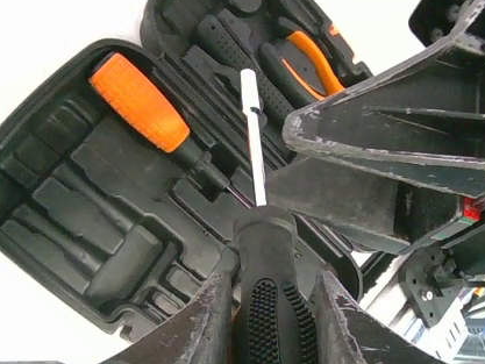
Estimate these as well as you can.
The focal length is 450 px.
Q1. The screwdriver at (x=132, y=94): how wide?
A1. Looks like 2.3 cm.

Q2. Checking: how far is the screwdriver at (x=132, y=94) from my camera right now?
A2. The depth is 26.3 cm.

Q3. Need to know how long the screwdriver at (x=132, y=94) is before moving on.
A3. It's about 11.1 cm long.

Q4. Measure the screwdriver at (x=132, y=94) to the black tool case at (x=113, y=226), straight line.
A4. Estimated: 7.8 cm.

